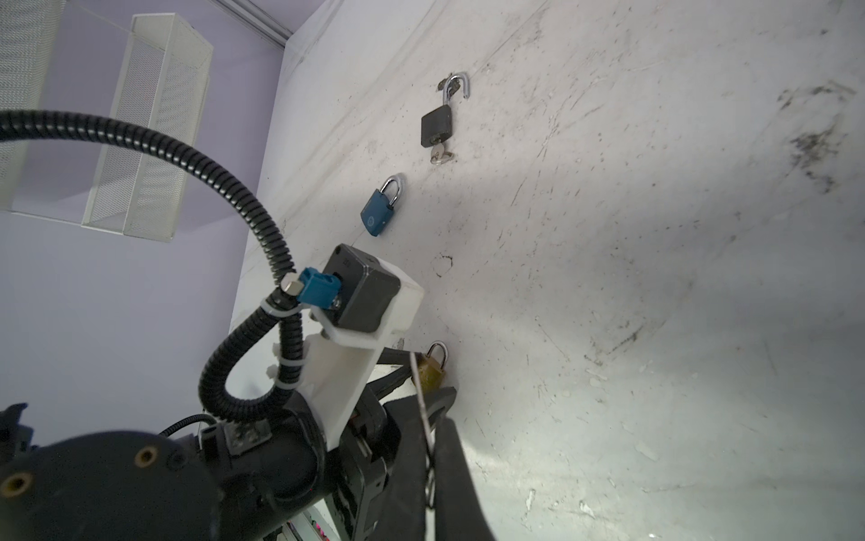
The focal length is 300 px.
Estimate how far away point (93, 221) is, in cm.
49.7
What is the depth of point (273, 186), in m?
0.588
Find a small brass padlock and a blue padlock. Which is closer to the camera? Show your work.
Small brass padlock: pixel (430, 370), depth ≈ 24.5 cm
Blue padlock: pixel (376, 213), depth ≈ 32.6 cm
Comparison: 24.5 < 32.6
Closer to the camera: small brass padlock
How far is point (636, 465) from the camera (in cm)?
15.9
